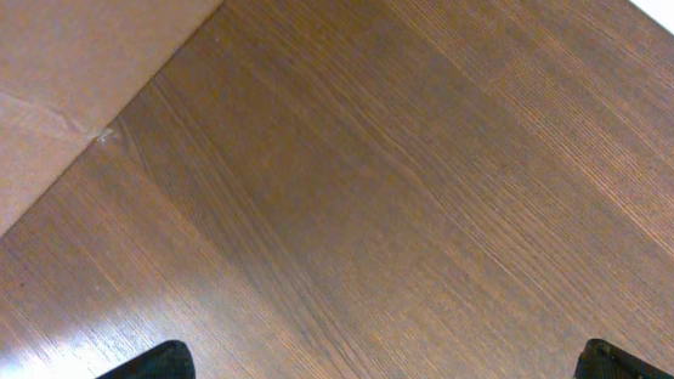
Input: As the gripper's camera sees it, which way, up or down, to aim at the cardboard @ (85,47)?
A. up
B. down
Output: A.
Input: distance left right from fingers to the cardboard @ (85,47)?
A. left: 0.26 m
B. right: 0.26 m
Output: A.
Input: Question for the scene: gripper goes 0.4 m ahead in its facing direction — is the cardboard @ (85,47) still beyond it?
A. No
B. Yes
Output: A.
